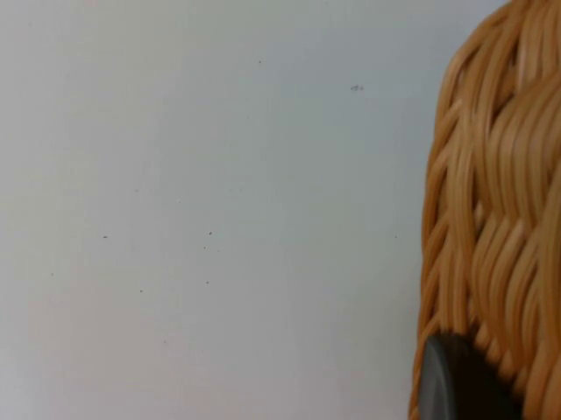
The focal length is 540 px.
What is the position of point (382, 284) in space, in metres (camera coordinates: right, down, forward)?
(0.049, 0.032, 0.267)

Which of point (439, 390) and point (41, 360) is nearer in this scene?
point (439, 390)

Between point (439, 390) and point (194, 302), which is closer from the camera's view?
point (439, 390)

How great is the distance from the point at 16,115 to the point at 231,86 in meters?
0.084

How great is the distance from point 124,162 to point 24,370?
0.295 feet

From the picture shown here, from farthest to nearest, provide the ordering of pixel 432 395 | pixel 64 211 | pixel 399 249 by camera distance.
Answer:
pixel 399 249, pixel 64 211, pixel 432 395

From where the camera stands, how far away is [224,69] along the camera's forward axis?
0.228m

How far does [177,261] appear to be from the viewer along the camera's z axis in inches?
8.98

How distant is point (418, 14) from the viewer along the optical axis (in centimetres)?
26.1

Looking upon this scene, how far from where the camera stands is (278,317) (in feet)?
0.813

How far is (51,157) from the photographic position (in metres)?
0.207

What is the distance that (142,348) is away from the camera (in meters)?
0.226

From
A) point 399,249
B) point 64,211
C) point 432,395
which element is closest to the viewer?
point 432,395

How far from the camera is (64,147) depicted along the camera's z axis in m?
0.208

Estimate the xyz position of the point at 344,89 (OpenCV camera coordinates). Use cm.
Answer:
(2.8, -6.0, 24.9)

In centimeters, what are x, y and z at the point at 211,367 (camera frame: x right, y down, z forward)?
(-3.2, 6.5, 23.8)

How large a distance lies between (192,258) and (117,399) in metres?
0.065

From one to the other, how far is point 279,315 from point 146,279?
6.3 centimetres

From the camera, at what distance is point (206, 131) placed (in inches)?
8.95

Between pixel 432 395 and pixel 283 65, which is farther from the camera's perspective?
pixel 283 65

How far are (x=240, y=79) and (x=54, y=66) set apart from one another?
0.073 metres

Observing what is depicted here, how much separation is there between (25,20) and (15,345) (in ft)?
0.401

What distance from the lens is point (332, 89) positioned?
247mm
